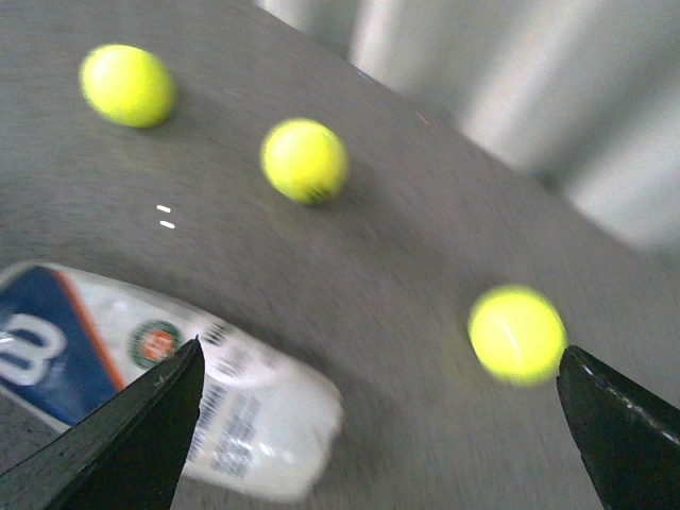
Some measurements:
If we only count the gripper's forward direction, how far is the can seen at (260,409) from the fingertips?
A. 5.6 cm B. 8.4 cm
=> B. 8.4 cm
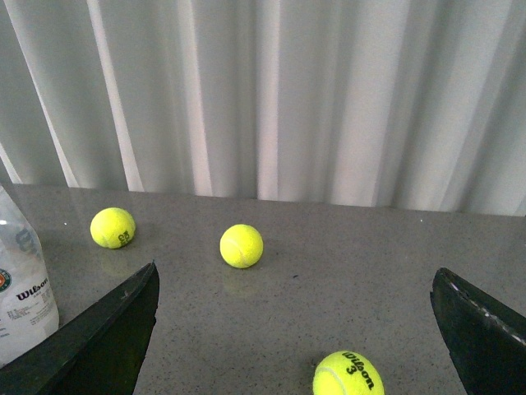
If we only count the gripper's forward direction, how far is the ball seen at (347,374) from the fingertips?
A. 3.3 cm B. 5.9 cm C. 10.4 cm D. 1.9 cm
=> C. 10.4 cm
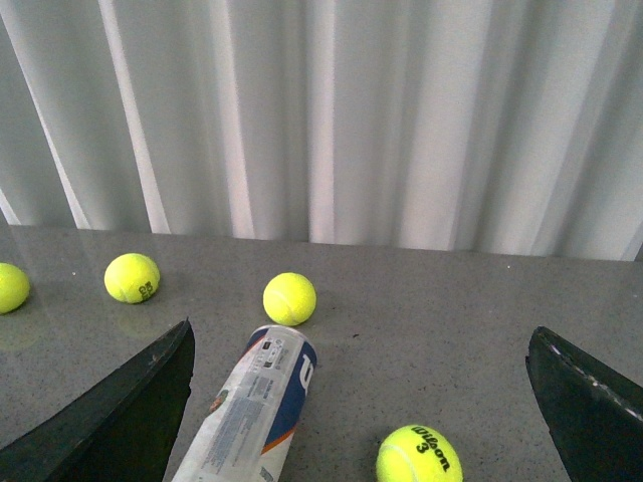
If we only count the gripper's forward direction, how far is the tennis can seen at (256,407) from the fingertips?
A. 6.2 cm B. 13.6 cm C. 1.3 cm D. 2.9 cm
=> B. 13.6 cm
